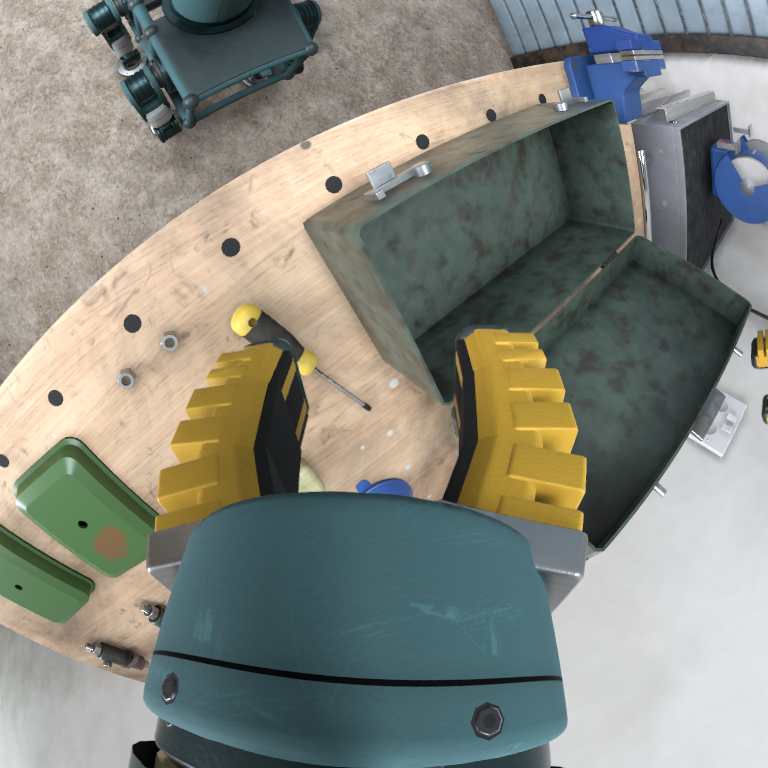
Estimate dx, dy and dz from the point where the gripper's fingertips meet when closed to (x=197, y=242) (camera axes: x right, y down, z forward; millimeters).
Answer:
(-169, -132, 179)

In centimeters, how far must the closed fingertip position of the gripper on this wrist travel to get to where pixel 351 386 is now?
33.6

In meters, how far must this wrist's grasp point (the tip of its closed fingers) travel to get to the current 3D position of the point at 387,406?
0.377

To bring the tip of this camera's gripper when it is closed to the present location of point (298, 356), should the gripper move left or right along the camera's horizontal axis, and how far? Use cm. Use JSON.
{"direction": "left", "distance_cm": 8.5}

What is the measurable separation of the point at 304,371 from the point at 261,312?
81mm

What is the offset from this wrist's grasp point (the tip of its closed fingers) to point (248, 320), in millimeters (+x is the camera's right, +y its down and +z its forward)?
(-122, -60, 206)

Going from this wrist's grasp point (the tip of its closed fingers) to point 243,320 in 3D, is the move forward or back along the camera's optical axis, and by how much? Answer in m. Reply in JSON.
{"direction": "forward", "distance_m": 0.204}

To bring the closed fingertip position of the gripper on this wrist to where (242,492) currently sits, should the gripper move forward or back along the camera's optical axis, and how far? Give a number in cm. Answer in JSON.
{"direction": "back", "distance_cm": 5.0}

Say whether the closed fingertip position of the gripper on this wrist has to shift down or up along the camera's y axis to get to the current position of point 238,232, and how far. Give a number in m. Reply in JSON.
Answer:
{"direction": "up", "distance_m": 0.145}

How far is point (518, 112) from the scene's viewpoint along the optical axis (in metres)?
0.381

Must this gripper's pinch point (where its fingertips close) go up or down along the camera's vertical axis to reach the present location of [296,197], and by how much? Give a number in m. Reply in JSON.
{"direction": "up", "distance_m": 0.183}

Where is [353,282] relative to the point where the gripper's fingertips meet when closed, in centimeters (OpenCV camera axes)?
(-2.5, -9.5, 21.4)

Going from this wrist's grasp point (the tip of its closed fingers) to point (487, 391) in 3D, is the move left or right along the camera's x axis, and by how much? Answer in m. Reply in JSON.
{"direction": "right", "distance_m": 0.028}

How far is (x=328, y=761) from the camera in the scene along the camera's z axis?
0.021m

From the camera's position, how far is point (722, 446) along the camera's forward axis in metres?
0.470

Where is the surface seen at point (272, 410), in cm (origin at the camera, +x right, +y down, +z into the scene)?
(-2.8, 0.7, 9.2)

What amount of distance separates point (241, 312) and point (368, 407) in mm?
208

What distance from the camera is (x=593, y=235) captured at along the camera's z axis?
0.459 m

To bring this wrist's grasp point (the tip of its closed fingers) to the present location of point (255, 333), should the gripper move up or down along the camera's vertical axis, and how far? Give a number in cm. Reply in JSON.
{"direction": "up", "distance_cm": 4.9}
